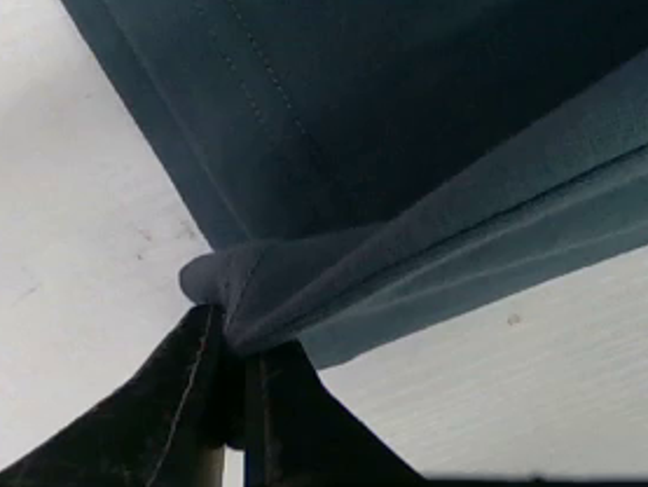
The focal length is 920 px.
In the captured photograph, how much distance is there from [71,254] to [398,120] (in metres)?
0.079

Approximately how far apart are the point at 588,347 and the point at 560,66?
0.221 ft

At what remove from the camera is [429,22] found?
0.583 feet

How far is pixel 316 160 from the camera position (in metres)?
0.191

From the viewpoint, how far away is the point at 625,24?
17.7cm

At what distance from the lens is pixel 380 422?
22.5cm

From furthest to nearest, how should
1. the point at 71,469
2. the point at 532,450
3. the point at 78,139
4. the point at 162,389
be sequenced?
the point at 532,450 → the point at 78,139 → the point at 162,389 → the point at 71,469

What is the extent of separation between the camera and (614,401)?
0.219 metres

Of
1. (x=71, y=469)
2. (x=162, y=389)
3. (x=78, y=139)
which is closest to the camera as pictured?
(x=71, y=469)

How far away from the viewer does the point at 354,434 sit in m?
0.094

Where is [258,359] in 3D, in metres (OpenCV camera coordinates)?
(-0.009, 0.015, 0.122)

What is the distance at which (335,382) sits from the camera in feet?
0.720

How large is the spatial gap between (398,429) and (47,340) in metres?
0.088

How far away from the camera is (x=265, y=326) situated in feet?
0.442

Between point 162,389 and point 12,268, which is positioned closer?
point 162,389

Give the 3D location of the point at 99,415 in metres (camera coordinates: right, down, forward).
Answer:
(-0.024, 0.019, 0.098)

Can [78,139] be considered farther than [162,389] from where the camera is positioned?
Yes

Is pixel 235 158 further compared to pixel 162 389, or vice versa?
pixel 235 158

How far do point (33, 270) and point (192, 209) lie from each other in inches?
1.61

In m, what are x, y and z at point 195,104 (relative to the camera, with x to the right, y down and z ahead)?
(-0.027, -0.029, 0.187)

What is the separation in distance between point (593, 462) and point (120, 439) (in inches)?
6.56

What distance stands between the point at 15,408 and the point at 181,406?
0.464ft

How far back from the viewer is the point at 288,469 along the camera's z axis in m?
0.083
